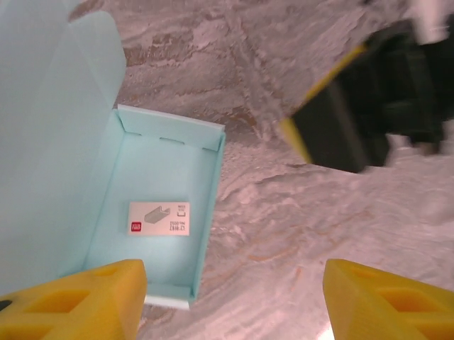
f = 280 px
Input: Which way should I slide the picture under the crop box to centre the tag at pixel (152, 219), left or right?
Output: Right
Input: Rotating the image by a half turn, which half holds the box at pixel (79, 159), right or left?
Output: Right
